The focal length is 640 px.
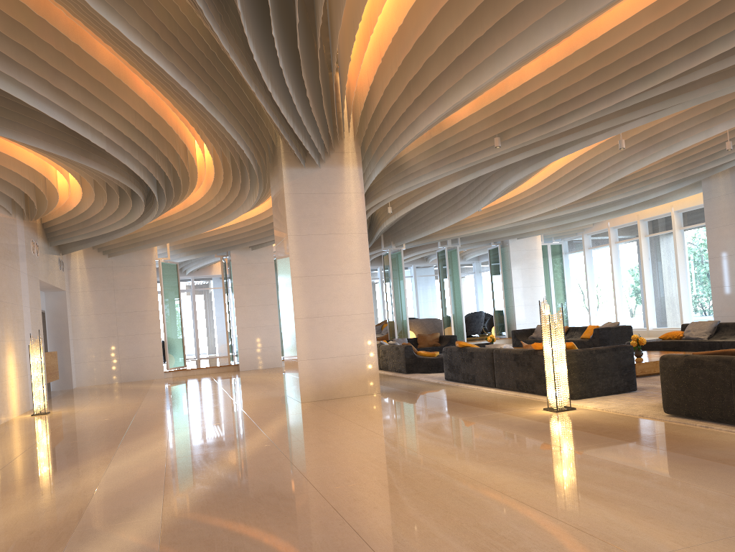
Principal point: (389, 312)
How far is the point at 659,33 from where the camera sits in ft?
21.1

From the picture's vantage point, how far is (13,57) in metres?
5.59

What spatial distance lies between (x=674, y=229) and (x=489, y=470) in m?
15.5

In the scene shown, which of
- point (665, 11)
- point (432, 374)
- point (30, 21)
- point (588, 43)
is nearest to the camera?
point (30, 21)

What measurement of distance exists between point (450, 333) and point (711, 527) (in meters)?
18.3

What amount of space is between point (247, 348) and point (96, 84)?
40.6 ft

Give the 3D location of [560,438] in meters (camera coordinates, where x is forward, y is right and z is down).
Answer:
(5.38, 1.45, 1.06)

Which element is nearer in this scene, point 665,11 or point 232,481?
point 232,481

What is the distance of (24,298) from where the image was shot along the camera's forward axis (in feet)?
39.9

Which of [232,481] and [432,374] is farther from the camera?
[432,374]

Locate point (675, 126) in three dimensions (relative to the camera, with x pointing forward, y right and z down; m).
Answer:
(10.03, 4.50, -2.94)

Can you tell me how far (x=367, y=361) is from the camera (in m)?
9.83

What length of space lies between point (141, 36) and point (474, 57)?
314 centimetres

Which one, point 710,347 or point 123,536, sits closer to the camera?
point 123,536

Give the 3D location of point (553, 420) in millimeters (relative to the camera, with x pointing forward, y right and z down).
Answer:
(6300, 1618, 1061)

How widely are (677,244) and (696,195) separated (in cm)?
147

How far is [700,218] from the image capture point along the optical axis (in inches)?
675

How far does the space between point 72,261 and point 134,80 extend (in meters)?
11.9

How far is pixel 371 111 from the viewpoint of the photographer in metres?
8.42

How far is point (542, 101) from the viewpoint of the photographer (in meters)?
8.34

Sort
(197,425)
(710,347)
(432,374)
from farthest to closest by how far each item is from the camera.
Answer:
(432,374) > (710,347) > (197,425)

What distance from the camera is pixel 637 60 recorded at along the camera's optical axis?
6.94 metres

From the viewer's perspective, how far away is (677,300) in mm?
18101
